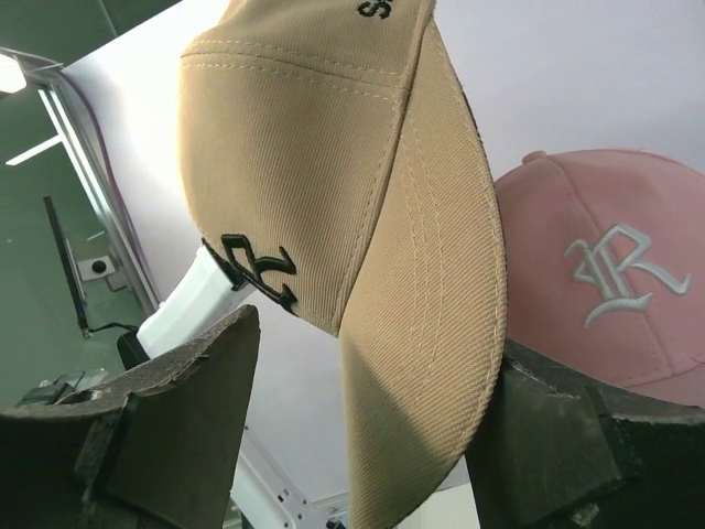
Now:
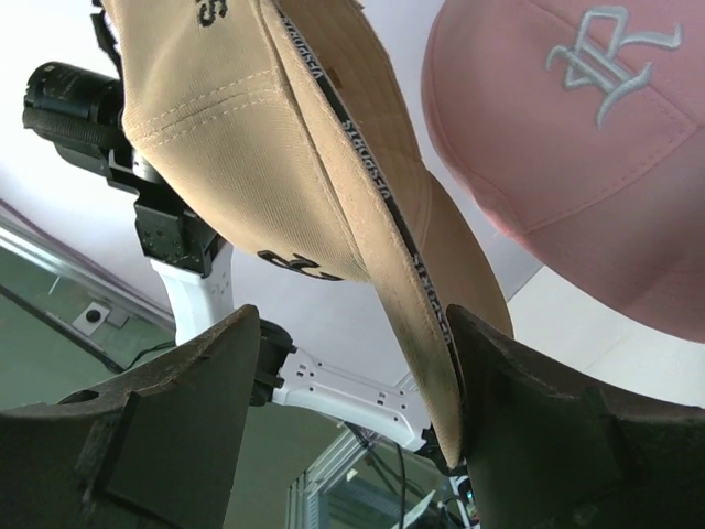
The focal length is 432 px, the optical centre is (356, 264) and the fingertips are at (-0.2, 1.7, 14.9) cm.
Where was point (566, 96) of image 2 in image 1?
[570, 284]
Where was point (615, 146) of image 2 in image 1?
[592, 350]
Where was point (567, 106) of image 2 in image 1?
[567, 293]
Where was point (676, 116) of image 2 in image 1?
[656, 352]
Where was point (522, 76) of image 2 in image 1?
[542, 250]
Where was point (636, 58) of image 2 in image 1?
[641, 284]
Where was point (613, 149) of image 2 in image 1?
[589, 352]
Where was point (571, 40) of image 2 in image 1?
[593, 241]
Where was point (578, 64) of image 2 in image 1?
[590, 263]
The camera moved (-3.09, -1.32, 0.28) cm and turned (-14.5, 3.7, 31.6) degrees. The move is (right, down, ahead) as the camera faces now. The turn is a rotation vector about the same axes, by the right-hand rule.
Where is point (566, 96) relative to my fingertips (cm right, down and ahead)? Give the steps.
Same point in image 1: (570, 284)
Lens distortion: small
Without the rotation = (570, 284) rotated by (14.5, -3.7, -31.6) degrees = (496, 68)
Shift in x = 496 − 566 = -70 px
Pixels from centre = 496 − 356 = 140 px
Depth = (focal length × move right − pixels from centre × move ahead) ÷ shift = (432 × (-3.09) − 140 × 0.28) ÷ (-70) = (-1334.88 − 39.2) ÷ (-70) = -1374.08 ÷ (-70) = 19.6 cm
Right of the camera ≈ 9.7 cm
Down from the camera ≈ -7.7 cm
From the fingertips = (right, down, depth) − fingertips = (9.7, -7.7, 19.6) − (-0.2, 1.7, 14.9) = (9.9, -9.4, 4.7) cm
Between the fingers? no
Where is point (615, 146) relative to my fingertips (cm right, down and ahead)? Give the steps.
Same point in image 1: (592, 350)
Lens distortion: small
Without the rotation = (592, 350) rotated by (14.5, -3.7, -31.6) degrees = (543, 117)
Shift in x = 543 − 615 = -72 px
Pixels from centre = 543 − 356 = 187 px
Depth = (focal length × move right − pixels from centre × move ahead) ÷ shift = (432 × (-3.09) − 187 × 0.28) ÷ (-72) = (-1334.88 − 52.36) ÷ (-72) = -1387.24 ÷ (-72) = 19.3 cm
Right of the camera ≈ 11.8 cm
Down from the camera ≈ -5.3 cm
From the fingertips = (right, down, depth) − fingertips = (11.8, -5.3, 19.3) − (-0.2, 1.7, 14.9) = (12.0, -7.0, 4.4) cm
Between the fingers? no
